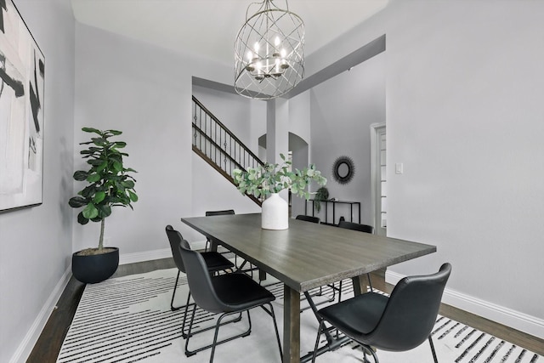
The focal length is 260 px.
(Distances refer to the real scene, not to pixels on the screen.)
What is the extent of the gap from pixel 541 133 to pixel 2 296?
3615 millimetres

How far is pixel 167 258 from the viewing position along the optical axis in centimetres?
386

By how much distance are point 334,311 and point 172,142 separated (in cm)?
347

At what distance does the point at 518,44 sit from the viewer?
2062 millimetres

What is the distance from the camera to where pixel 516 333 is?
194 cm

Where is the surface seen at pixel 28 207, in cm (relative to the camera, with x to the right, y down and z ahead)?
(-162, 18, 172)

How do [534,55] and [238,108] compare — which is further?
[238,108]

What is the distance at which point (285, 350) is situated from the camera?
1210 millimetres

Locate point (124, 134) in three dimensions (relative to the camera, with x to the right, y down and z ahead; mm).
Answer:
(-2065, -655, 3625)

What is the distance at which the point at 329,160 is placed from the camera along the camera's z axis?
6.55m

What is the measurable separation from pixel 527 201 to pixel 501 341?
105 cm

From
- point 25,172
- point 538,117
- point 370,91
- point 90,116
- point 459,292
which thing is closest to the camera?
point 25,172

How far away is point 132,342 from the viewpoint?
1.80 metres

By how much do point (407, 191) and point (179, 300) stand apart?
2597 millimetres

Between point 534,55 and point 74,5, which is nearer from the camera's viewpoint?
point 534,55

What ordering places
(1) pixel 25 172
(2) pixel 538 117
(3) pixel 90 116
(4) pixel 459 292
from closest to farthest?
(1) pixel 25 172 → (2) pixel 538 117 → (4) pixel 459 292 → (3) pixel 90 116

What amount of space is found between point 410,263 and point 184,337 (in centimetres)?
234

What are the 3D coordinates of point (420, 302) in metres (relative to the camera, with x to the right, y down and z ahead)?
(0.60, 0.49, 1.05)

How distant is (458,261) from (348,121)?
4233 millimetres

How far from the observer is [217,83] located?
4.50m

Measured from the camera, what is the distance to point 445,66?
251 centimetres

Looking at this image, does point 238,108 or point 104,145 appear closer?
point 104,145

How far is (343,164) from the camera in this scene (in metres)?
6.11
